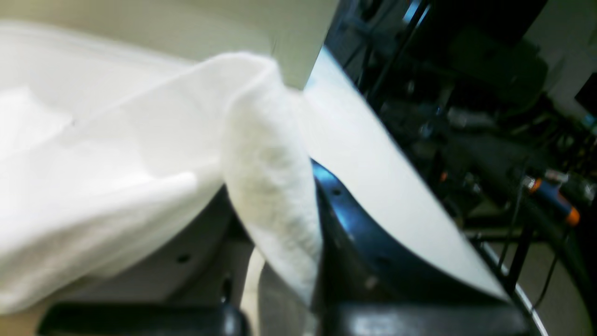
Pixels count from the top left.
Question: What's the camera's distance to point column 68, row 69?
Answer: I'd estimate 35.1 centimetres.

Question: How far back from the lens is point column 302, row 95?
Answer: About 56.7 centimetres from the camera.

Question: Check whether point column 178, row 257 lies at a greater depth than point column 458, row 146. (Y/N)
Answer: N

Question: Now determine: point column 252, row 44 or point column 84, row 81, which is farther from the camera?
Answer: That would be point column 252, row 44.

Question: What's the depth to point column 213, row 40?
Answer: Its depth is about 49.0 centimetres.

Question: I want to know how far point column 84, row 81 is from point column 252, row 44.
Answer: About 28.2 centimetres, straight-line.

